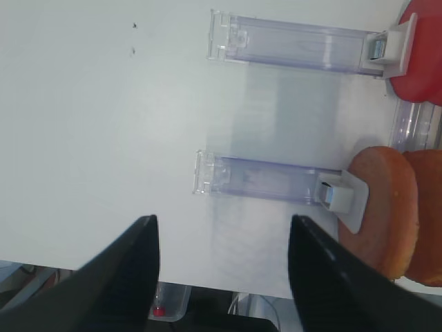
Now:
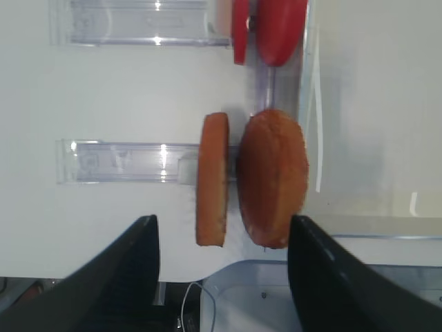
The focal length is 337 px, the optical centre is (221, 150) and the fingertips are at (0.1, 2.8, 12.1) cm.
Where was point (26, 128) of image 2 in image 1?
[167, 136]
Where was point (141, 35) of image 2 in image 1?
[294, 58]
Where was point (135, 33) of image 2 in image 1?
[287, 55]
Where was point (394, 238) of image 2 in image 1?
out of view
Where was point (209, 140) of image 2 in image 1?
[400, 180]
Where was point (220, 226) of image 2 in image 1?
[405, 265]
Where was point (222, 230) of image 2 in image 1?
[404, 269]
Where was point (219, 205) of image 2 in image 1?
[410, 246]
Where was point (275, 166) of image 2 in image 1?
out of view
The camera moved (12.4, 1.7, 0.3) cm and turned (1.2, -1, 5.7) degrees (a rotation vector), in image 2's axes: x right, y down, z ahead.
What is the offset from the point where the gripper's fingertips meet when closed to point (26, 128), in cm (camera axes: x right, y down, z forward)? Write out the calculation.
In image 1: (167, 136)
Lens distortion: small
Without the rotation = (167, 136) rotated by (-1.2, 1, -5.7) degrees = (172, 148)
Shift in x = 172 − 26 = 146 px
Pixels from centre = 172 − 221 = -49 px
Depth = (focal length × move right − pixels from centre × move ahead) ÷ shift = (337 × 12.4 − (-49) × 0.3) ÷ 146 = (4178.8 − (-14.7)) ÷ 146 = 4193.5 ÷ 146 = 28.7 cm
Right of the camera ≈ -16.4 cm
Down from the camera ≈ -1.8 cm
Offset = (right, down, depth) − fingertips = (-16.4, -1.8, 28.7) − (0.1, 2.8, 12.1) = (-16.5, -4.6, 16.6) cm
Would the fingertips close on that exact spot? no
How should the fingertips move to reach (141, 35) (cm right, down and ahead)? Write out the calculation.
In image 1: (294, 58)
Lens distortion: small
Without the rotation = (294, 58) rotated by (-1.2, 1, -5.7) degrees = (291, 58)
Shift in x = 291 − 141 = 150 px
Pixels from centre = 291 − 221 = 70 px
Depth = (focal length × move right − pixels from centre × move ahead) ÷ shift = (337 × 12.4 − 70 × 0.3) ÷ 150 = (4178.8 − 21) ÷ 150 = 4157.8 ÷ 150 = 27.7 cm
Right of the camera ≈ -6.6 cm
Down from the camera ≈ -9.3 cm
Offset = (right, down, depth) − fingertips = (-6.6, -9.3, 27.7) − (0.1, 2.8, 12.1) = (-6.7, -12.1, 15.6) cm
Would the fingertips close on that exact spot? no
